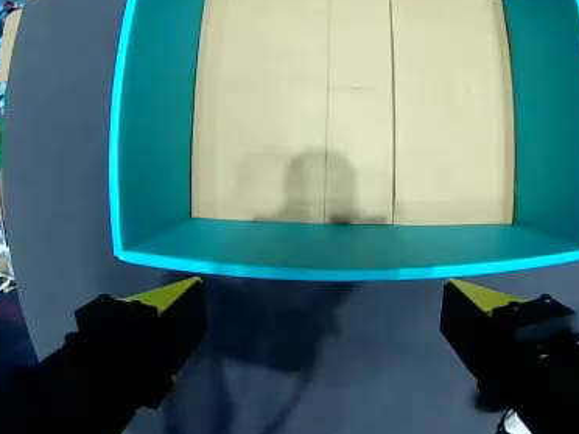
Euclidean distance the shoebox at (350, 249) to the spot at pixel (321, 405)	264 mm
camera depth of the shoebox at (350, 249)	242 mm
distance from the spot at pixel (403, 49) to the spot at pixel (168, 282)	371 mm
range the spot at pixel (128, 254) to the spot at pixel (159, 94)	135 mm
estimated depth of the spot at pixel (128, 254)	218 mm
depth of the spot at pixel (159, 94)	254 mm
